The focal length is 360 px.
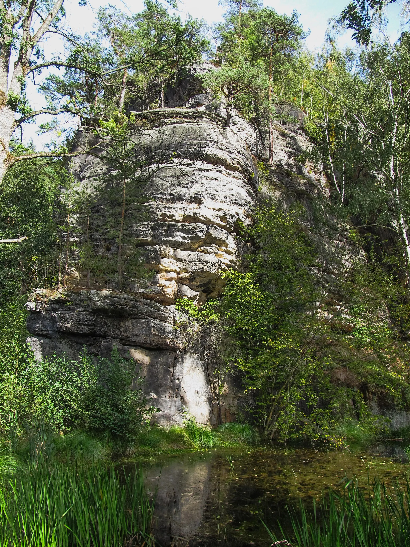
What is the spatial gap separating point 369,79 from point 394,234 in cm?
802

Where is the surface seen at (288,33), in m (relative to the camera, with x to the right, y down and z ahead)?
(4.53, -13.05, 19.69)

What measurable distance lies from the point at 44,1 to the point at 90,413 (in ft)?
27.3

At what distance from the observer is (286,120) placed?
64.3 feet

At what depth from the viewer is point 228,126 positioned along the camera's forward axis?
49.4ft

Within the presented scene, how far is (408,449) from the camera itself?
25.7 ft

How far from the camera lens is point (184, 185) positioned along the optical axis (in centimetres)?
1304

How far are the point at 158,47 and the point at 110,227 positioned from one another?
19.5 feet

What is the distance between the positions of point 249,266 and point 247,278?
1392mm

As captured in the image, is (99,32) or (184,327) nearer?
(184,327)

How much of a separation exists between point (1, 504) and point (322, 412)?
28.1 ft

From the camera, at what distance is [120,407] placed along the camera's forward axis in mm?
7914

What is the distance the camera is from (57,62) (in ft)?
23.3

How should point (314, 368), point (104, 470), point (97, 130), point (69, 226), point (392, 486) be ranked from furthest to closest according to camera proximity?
point (69, 226)
point (314, 368)
point (97, 130)
point (392, 486)
point (104, 470)

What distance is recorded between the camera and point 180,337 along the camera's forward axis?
10922 mm

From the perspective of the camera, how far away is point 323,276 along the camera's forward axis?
13.5 m

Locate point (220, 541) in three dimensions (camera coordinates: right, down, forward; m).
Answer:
(0.17, 2.91, 3.92)

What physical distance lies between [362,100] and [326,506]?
1961 centimetres

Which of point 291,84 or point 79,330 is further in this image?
point 291,84

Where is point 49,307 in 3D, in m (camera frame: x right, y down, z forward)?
(-4.40, 0.97, 10.20)

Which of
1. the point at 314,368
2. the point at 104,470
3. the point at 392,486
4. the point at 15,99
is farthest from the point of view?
the point at 314,368

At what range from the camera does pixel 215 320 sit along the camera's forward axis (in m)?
11.7

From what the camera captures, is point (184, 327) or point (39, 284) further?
point (39, 284)
